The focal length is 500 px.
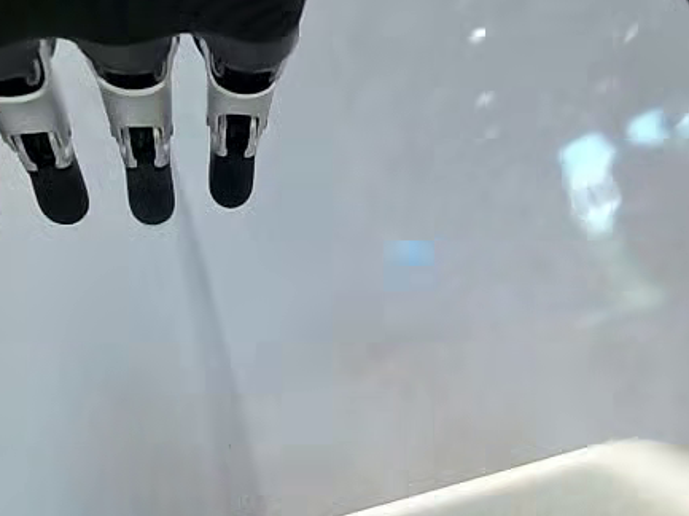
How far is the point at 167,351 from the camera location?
1.695ft

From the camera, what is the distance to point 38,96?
0.136 m

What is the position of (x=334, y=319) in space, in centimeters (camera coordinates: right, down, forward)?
(-1.0, 6.2, 51.2)

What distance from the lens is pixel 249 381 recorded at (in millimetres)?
509

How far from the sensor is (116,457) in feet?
1.646

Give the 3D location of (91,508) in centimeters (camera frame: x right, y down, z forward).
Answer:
(-25.1, 24.8, 49.3)

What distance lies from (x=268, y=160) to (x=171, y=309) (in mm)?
189

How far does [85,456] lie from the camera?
19.75 inches

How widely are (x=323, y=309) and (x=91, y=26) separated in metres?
0.461

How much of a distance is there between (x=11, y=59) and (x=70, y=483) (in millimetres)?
508

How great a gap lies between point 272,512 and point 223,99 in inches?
18.33

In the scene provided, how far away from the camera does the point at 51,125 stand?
0.480 ft

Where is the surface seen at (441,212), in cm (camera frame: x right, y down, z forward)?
(9.8, -4.7, 51.7)

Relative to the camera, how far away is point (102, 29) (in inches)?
2.41

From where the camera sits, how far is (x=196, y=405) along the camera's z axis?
508 mm

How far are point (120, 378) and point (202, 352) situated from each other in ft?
0.298

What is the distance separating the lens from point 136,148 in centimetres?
15.9

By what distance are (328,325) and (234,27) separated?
1.494ft
